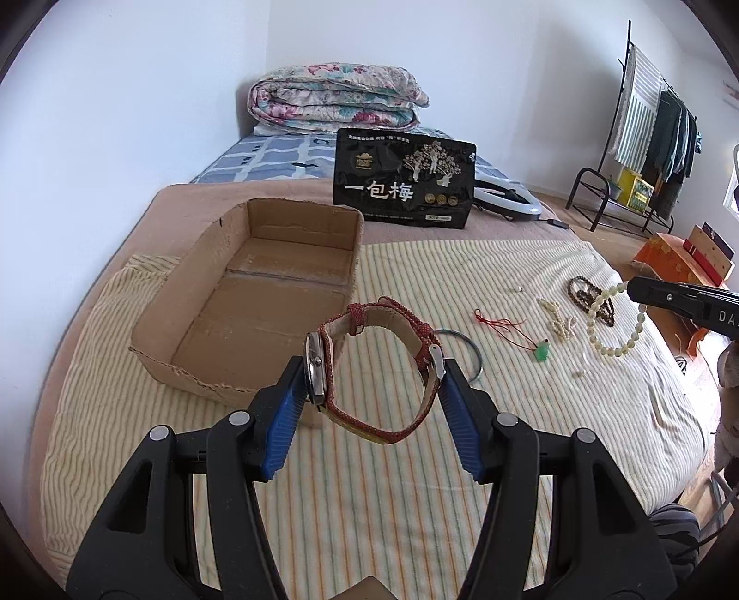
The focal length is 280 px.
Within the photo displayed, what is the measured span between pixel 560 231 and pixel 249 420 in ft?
2.33

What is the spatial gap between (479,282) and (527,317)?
0.269 feet

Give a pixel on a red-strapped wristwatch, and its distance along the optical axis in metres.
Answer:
[377, 365], 0.260 metres

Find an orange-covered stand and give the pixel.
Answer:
(680, 250)

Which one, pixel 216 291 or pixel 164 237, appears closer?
pixel 216 291

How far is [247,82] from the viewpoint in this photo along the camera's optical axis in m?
0.92

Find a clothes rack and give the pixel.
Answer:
(646,138)

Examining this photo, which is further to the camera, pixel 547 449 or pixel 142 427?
pixel 142 427

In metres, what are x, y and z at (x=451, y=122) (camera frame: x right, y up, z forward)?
(0.501, 1.039, 1.477)

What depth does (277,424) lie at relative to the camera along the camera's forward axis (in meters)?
0.07

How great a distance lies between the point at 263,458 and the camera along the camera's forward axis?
63mm

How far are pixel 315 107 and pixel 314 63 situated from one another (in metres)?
0.53

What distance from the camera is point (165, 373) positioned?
166mm

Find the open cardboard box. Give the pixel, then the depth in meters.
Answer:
(259, 305), 0.290 meters

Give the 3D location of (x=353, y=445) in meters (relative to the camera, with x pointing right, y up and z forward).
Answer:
(-0.013, -0.121, 0.200)

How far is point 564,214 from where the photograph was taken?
1.60 metres

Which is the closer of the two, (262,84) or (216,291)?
(216,291)

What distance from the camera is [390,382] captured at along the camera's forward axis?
0.809 feet

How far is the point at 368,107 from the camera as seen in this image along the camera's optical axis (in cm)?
101.1

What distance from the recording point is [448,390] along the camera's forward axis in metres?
0.10

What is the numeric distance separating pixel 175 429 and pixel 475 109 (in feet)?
6.37
